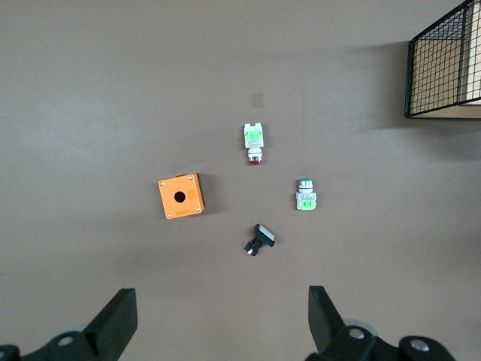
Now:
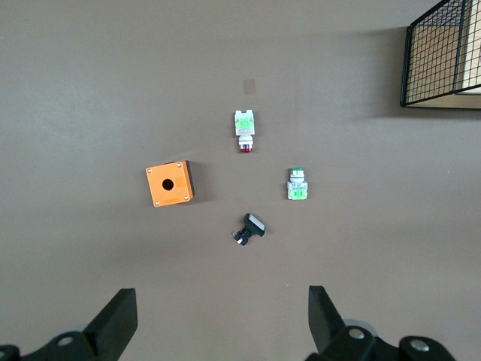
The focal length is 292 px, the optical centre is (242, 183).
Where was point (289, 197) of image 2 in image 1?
[298, 207]
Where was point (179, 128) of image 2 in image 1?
[189, 142]
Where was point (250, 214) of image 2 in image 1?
[260, 225]
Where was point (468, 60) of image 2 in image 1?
[471, 73]
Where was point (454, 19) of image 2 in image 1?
[455, 33]
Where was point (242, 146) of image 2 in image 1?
[251, 158]
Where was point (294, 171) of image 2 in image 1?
[302, 182]
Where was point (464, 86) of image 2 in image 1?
[467, 97]
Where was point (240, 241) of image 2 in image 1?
[250, 251]
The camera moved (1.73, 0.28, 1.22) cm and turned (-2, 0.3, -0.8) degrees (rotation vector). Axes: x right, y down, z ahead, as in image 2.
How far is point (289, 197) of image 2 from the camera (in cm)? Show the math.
Same point in image 1: (298, 207)
Lens distortion: small
With the camera's turn undone = (298, 207) rotated by (2, -0.3, 0.8) degrees = (296, 198)
Disparity in x = 296 − 289 = 7 px, too small to triangulate
Depth ≈ 59.0 cm
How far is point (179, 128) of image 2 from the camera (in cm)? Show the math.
Same point in image 1: (189, 142)
Lens distortion: small
With the camera's turn undone = (189, 142) rotated by (2, -0.3, 0.8) degrees = (188, 131)
Disparity in x = 188 − 179 = 9 px, too small to triangulate
Depth ≈ 59.7 cm
